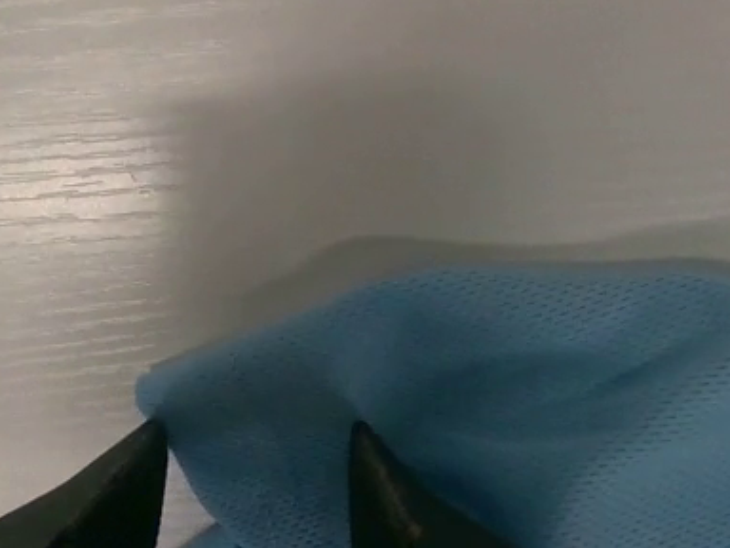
Looking through the camera, the spot at 33,31 is about 0.128 m away.
The estimated depth of the spot at 267,360 from the camera is 0.137 m.
As the crow flies, the spot at 483,351 to the spot at 651,337 is 0.029 m.
Measured point to point, the spot at 569,189 and the spot at 595,425 are 0.043 m apart.
The spot at 569,189 lies at roughly 0.141 m from the camera.
In camera coordinates, the spot at 595,425 has a depth of 0.140 m.
The spot at 651,337 appears at a camera distance of 0.137 m.
